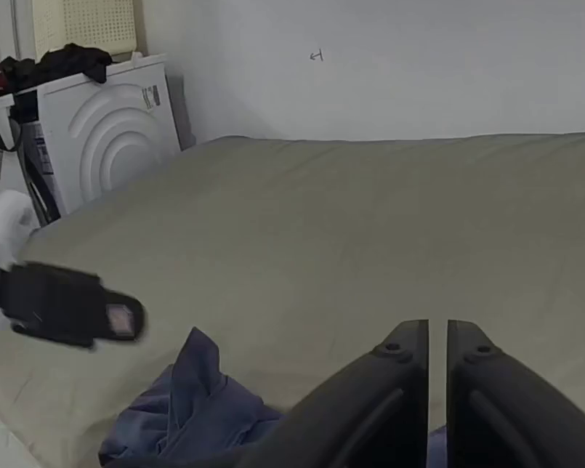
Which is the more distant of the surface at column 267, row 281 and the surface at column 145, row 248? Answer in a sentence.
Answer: The surface at column 145, row 248 is farther.
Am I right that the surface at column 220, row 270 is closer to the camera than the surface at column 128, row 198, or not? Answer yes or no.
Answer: Yes.
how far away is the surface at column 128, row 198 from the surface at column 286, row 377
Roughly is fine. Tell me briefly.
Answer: Roughly 31 in in a straight line.
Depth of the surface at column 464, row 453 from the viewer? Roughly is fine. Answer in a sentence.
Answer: The camera is 3 in from the surface at column 464, row 453.
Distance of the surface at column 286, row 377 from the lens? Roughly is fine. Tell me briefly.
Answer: 18 in, roughly.
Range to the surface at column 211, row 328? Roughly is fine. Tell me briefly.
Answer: Around 22 in.
